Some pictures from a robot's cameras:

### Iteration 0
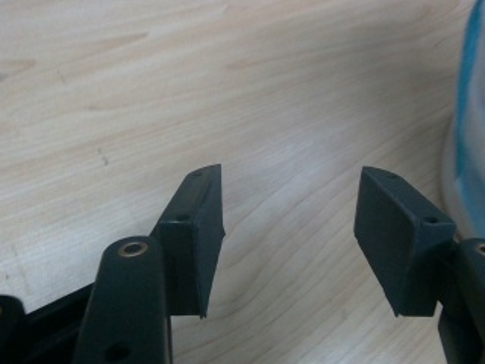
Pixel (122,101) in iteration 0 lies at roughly 20.2 centimetres from the camera.
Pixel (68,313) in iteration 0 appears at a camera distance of 6.7 centimetres.

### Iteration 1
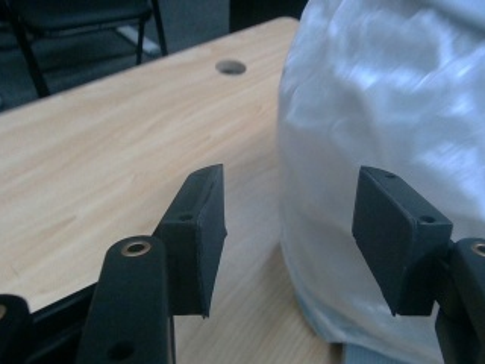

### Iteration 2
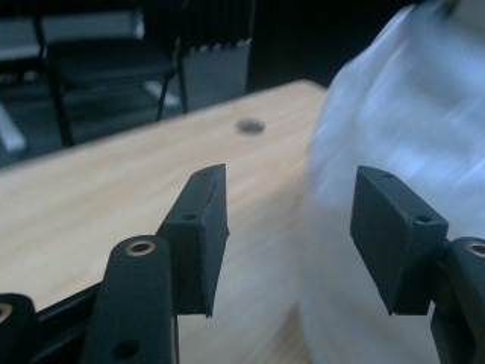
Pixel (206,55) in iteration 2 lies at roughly 249.0 centimetres from the camera.
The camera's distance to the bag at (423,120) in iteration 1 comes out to 14.4 centimetres.
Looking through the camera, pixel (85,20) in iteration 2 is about 154.5 centimetres away.
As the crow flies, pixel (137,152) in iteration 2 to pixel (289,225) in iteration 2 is 23.9 centimetres.
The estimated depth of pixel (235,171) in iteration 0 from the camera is 18.4 centimetres.
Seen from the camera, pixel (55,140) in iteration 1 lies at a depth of 39.2 centimetres.
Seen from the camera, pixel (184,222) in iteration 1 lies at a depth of 7.7 centimetres.
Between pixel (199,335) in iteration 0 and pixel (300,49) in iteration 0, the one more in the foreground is pixel (199,335) in iteration 0.
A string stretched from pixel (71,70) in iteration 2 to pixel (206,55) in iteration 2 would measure 158.6 centimetres.
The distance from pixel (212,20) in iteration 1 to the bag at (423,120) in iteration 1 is 216.5 centimetres.
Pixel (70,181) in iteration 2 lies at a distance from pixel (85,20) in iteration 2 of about 144.6 centimetres.
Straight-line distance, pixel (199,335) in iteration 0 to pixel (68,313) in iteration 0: 8.6 centimetres.
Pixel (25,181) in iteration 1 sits 34.9 centimetres from the camera.
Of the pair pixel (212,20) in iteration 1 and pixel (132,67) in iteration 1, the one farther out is pixel (212,20) in iteration 1.
